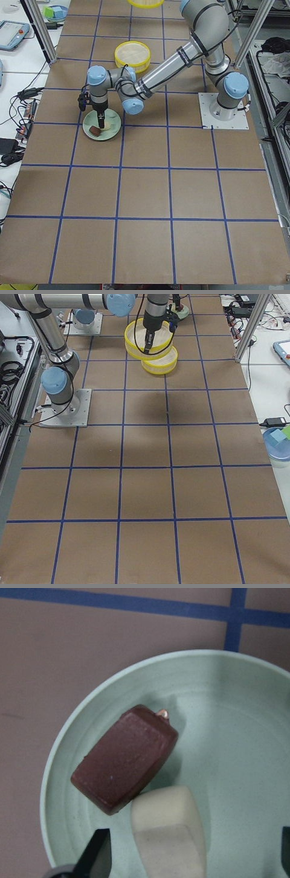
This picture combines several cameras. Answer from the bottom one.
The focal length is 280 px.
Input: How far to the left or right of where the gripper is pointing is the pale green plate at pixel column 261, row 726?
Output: 1.8 in to the right to line up with the pale green plate at pixel column 261, row 726.
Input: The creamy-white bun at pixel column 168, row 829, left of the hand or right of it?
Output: Hmm, left.
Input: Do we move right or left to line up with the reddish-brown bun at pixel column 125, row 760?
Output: Left, judging by the image.
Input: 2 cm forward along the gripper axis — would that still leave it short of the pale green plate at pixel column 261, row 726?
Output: Yes.
